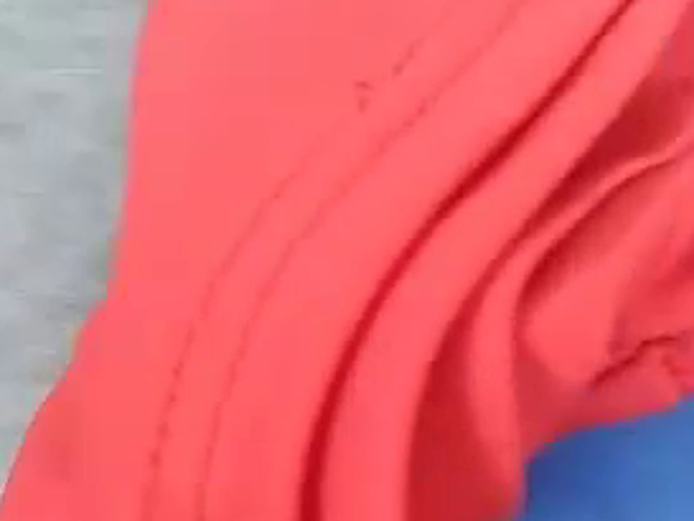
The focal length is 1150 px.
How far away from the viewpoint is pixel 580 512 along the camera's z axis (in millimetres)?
218

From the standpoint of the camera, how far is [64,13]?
0.909 ft

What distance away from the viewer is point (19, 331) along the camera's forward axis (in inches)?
10.71

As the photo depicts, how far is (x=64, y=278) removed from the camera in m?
0.270
